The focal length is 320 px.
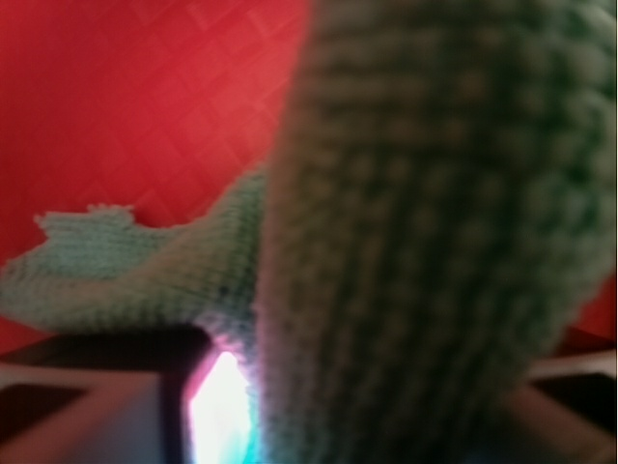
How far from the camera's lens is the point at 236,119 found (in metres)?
0.06

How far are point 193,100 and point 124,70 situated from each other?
0.01 metres

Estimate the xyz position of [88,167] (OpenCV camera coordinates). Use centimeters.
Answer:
(-4.2, -1.4, 6.3)

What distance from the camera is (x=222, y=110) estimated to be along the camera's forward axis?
60mm

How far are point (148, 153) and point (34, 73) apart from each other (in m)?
0.03

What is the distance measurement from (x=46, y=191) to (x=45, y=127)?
1.3 cm

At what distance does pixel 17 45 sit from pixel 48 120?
0.02 meters

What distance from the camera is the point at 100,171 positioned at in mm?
63

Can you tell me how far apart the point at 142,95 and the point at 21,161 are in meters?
0.03

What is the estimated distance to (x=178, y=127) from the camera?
6.1cm

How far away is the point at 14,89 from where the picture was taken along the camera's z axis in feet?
0.20

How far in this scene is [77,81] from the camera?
0.06 metres

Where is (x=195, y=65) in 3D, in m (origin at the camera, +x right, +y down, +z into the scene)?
(-0.019, -0.033, 0.059)

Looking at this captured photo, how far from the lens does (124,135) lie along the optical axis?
2.42 inches

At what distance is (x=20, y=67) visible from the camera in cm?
6.0

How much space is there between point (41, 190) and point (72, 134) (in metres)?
0.01

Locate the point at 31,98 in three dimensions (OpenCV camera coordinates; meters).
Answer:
(-0.055, -0.029, 0.061)

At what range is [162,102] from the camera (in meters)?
0.06
